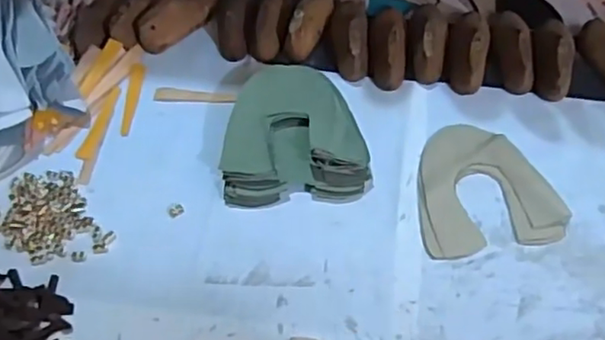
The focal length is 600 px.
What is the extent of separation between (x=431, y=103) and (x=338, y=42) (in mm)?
150

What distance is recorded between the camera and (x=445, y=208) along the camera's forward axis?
70.5 centimetres

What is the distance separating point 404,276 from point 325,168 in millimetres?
151

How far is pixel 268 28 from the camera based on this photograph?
0.831 metres

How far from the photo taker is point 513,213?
2.307 ft

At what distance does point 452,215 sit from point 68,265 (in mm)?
443

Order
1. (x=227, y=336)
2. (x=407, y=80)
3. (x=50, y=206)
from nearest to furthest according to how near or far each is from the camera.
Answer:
(x=227, y=336), (x=50, y=206), (x=407, y=80)

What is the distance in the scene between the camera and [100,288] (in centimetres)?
67.1

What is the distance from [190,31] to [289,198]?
0.313 metres

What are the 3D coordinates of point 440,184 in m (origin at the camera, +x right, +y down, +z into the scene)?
(0.165, 0.017, 0.722)

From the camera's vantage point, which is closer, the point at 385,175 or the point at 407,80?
the point at 385,175

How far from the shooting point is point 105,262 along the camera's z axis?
687mm

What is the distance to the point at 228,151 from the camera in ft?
2.361

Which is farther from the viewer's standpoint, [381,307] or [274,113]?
[274,113]

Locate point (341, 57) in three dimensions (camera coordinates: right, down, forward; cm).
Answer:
(5.3, -15.0, 80.7)

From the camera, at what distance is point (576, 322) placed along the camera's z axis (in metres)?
0.633

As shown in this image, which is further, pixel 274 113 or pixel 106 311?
pixel 274 113

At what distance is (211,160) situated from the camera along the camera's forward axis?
758mm

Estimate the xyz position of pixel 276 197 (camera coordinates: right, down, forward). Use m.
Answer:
(-0.031, 0.032, 0.716)

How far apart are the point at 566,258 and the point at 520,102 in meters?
0.220

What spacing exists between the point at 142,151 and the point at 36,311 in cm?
23.0

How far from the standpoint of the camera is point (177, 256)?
688 mm

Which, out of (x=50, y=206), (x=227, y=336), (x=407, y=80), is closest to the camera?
(x=227, y=336)
